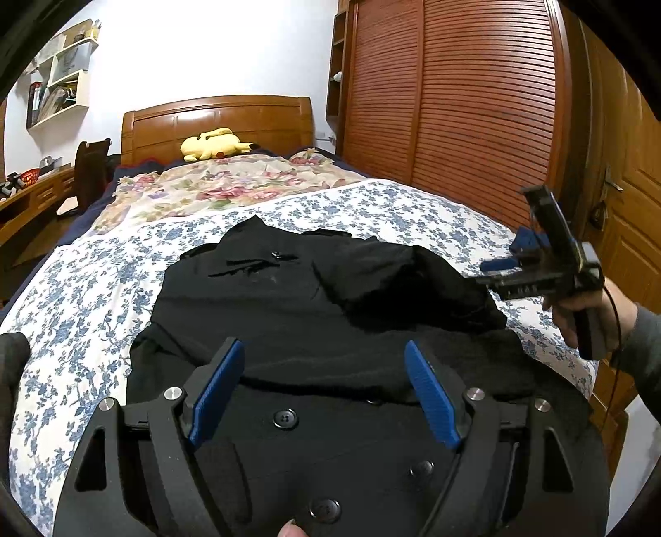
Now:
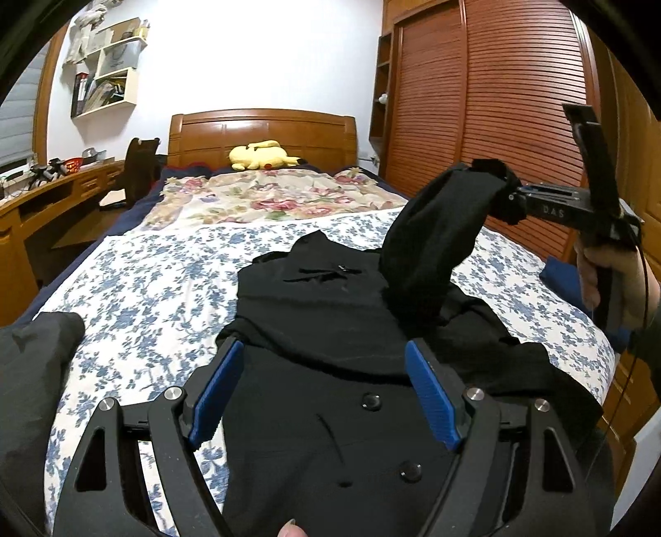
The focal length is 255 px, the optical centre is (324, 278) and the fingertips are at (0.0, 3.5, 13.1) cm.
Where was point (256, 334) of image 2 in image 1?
[167, 340]
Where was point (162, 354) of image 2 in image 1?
[89, 367]
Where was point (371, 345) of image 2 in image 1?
[294, 345]
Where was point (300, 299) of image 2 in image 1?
[217, 296]
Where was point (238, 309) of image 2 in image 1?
[153, 313]
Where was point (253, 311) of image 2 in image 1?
[166, 314]
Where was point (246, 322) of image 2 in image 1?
[158, 328]
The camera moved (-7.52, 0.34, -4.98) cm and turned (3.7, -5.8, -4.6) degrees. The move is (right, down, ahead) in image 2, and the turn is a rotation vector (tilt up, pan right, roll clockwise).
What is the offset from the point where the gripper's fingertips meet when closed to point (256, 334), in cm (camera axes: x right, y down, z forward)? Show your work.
In image 1: (167, 340)
Lens distortion: too large to triangulate
Depth by eye ≈ 31.0 cm
Right of the camera ≈ -8.7 cm
Down from the camera ≈ 7.1 cm
Offset = (right, down, depth) - fingertips = (-8.7, 7.1, 31.0) - (0.0, 3.5, 13.1) = (-8.7, 3.6, 17.9) cm
Between the fingers? no
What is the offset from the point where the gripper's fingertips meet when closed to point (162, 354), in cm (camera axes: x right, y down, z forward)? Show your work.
In image 1: (89, 367)
Lens distortion: too large to triangulate
Depth by eye ≈ 27.5 cm
Right of the camera ≈ -21.2 cm
Down from the camera ≈ 10.0 cm
Offset = (right, down, depth) - fingertips = (-21.2, 10.0, 27.5) - (0.0, 3.5, 13.1) = (-21.2, 6.5, 14.4) cm
Between the fingers? no
